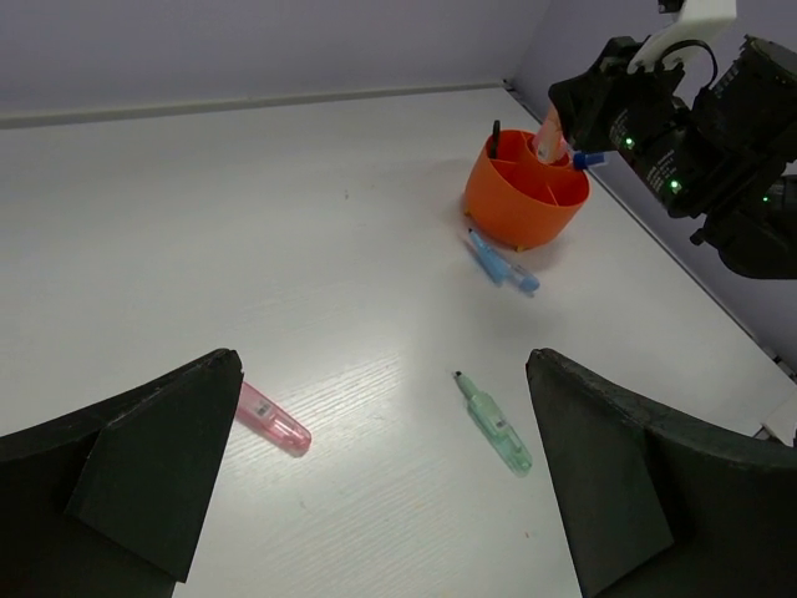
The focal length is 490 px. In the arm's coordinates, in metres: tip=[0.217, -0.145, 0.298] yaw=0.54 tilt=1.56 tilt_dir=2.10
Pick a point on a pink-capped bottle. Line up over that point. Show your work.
Pink-capped bottle: pixel (258, 411)
Spot straight below the gripper: (288, 553)
Offset right in the image ≈ -0.041 m
Offset up in the image ≈ 0.104 m
Image right, in the arm's axes = (cos(yaw), sin(yaw)) = (cos(0.54), sin(0.54)) = (0.858, 0.514)
Image up, in the arm's axes = (-sin(yaw), cos(yaw)) = (-0.514, 0.858)
Move = offset right × image right + offset up × image up = -0.041 × (0.858, 0.514) + 0.104 × (-0.514, 0.858) = (-0.089, 0.068) m
Goal = tip + move = (0.217, -0.145) + (-0.089, 0.068) = (0.128, -0.077) m
Length of the move = √((-0.089)² + 0.068²) = 0.112 m
Lined up to begin with (within 0.02 m)? 0.112 ≥ 0.02, so no
